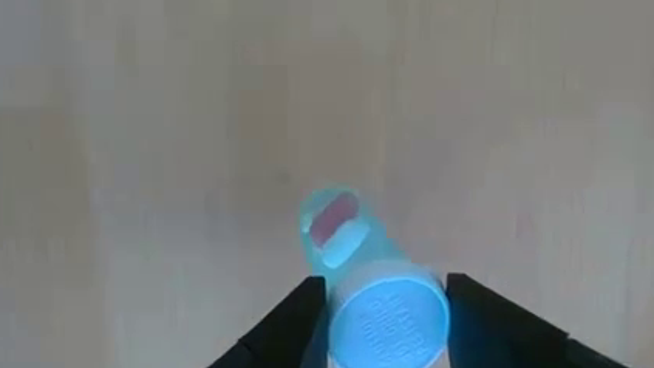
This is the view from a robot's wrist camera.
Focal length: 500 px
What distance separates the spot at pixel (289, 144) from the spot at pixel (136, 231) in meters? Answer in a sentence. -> A string stretched from the spot at pixel (289, 144) to the spot at pixel (136, 231) would measure 0.056 m.
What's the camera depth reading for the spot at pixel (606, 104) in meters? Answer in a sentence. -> From the viewpoint of this photo, the spot at pixel (606, 104) is 0.171 m away.
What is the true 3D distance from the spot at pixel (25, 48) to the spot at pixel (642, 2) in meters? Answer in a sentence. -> The vector from the spot at pixel (25, 48) to the spot at pixel (642, 2) has a length of 0.196 m.
